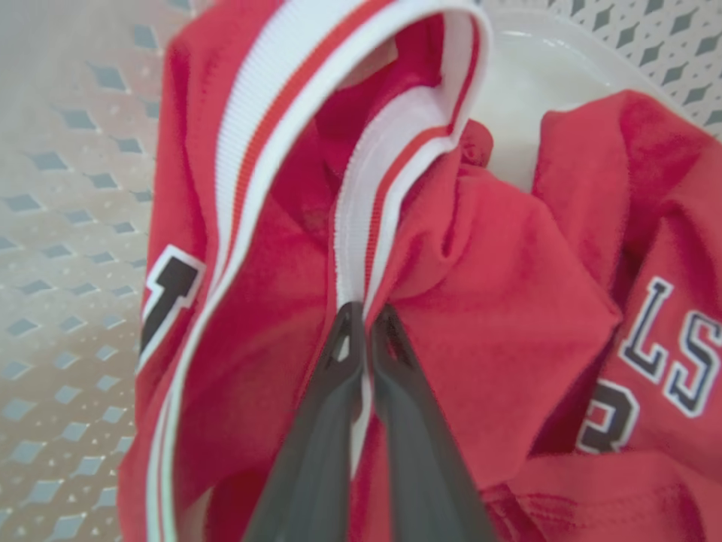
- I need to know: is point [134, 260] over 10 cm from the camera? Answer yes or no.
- Yes.
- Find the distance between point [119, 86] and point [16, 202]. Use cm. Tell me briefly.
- Just about 4.2 cm.
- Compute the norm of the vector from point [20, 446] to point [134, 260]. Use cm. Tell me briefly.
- They're about 7.0 cm apart.
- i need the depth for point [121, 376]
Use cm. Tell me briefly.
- About 15.3 cm from the camera.
